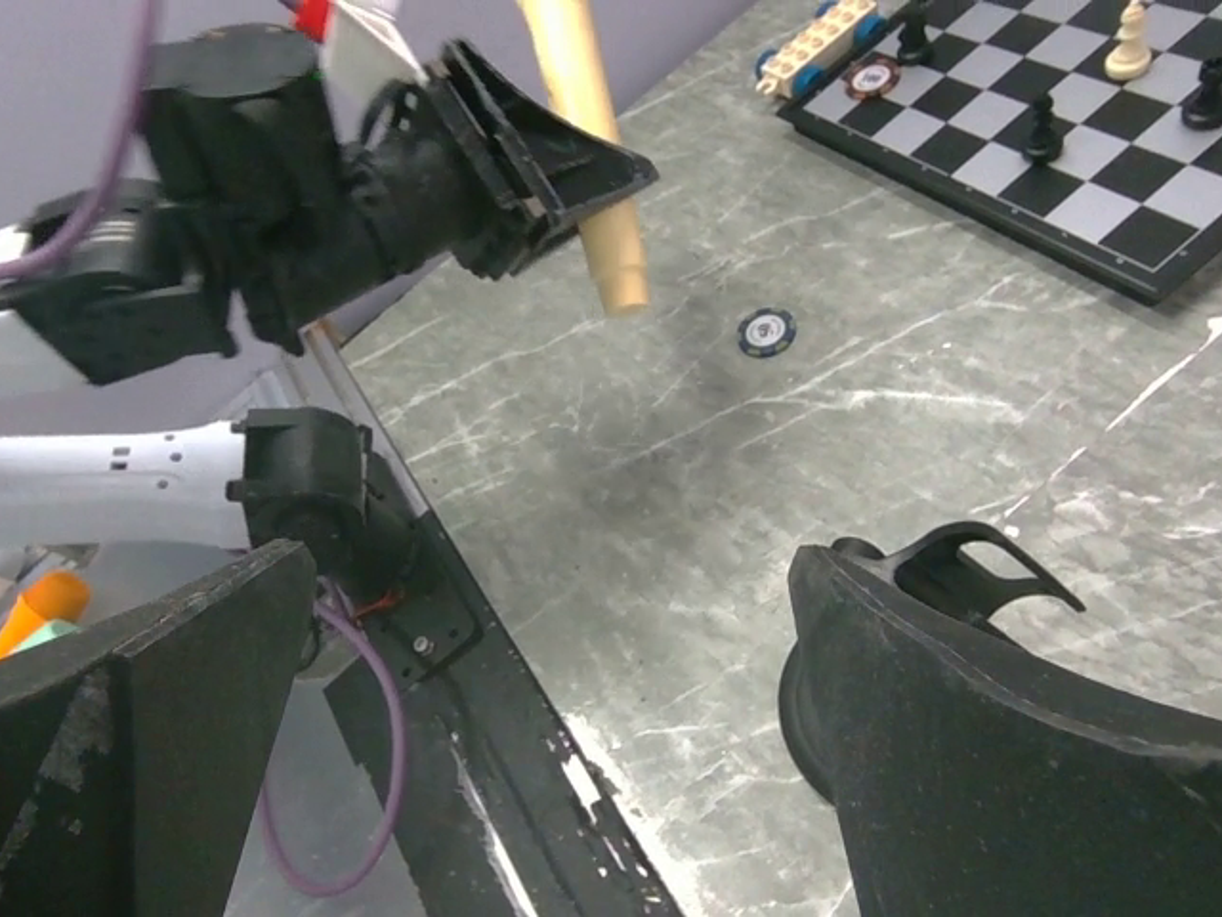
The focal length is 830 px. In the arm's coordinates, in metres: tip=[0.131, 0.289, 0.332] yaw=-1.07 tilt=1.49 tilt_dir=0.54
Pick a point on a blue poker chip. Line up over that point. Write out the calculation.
Blue poker chip: at (768, 325)
Going straight down, the gripper lands at: (859, 848)
Gap right in the image ~ -0.001 m
Gap up in the image ~ 0.325 m
Image right, in the arm's axes = (cos(yaw), sin(yaw)) = (cos(-1.07), sin(-1.07)) = (0.480, -0.877)
Image up, in the arm's axes = (-sin(yaw), cos(yaw)) = (0.877, 0.480)
Move = gap right * image right + gap up * image up = -0.001 * (0.480, -0.877) + 0.325 * (0.877, 0.480) = (0.285, 0.157) m
New position = tip + move = (0.131, 0.289) + (0.285, 0.157) = (0.416, 0.446) m
Length of the move = sqrt(0.285**2 + 0.157**2) = 0.325 m
Lined up before the move (within 0.02 m)? 0.325 >= 0.02, so no
